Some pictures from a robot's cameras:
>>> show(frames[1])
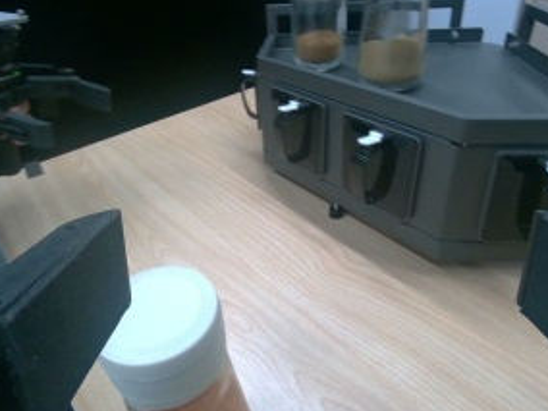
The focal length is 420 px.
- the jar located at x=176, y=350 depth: 17.6 cm
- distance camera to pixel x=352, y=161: 37.8 cm
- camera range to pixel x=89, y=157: 65.6 cm
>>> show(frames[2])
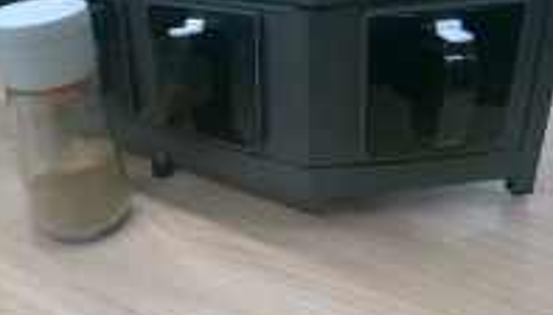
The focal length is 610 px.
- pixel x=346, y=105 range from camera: 34.8 cm
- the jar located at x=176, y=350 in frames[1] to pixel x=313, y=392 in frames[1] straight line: 16.4 cm
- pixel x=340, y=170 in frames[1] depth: 43.4 cm
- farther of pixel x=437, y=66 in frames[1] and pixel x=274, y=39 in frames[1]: pixel x=274, y=39 in frames[1]
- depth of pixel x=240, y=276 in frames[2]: 34.4 cm
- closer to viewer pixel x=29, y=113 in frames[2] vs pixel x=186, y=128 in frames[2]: pixel x=29, y=113 in frames[2]
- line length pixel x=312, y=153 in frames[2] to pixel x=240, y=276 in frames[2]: 8.3 cm
